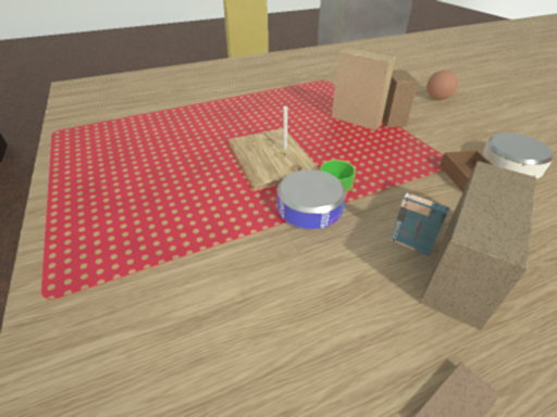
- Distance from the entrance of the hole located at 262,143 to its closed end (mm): 3 mm
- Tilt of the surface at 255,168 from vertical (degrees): 90°
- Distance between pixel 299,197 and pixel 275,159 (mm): 128 mm
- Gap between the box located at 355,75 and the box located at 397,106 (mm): 7 mm
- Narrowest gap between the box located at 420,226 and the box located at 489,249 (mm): 8 mm
